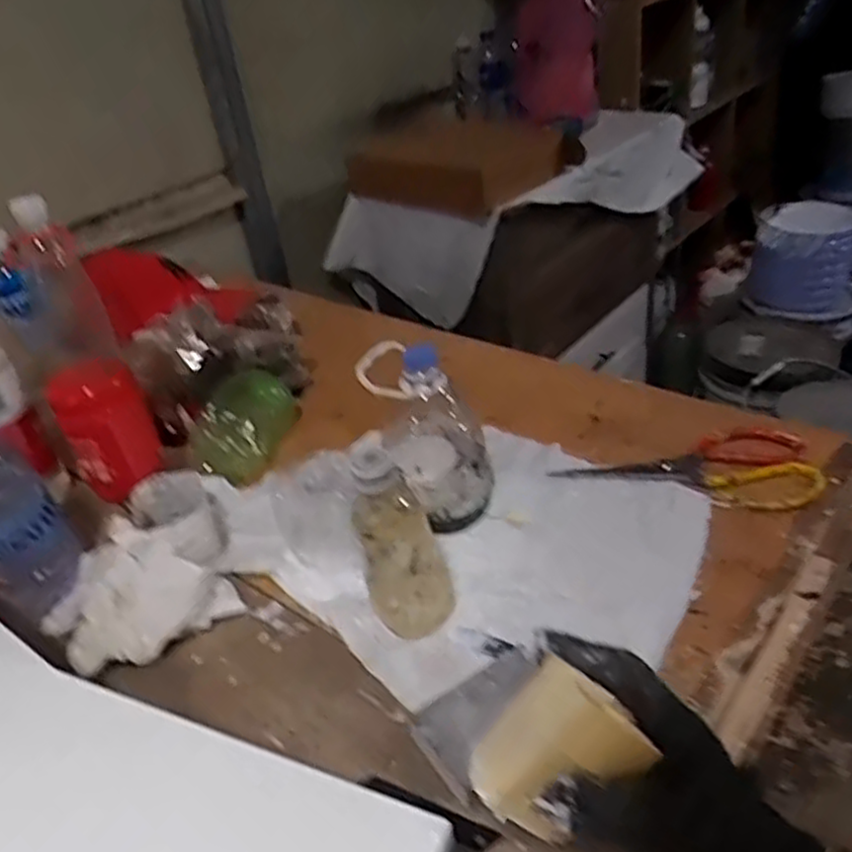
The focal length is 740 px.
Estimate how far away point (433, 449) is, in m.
0.628
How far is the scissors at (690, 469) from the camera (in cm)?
71.3
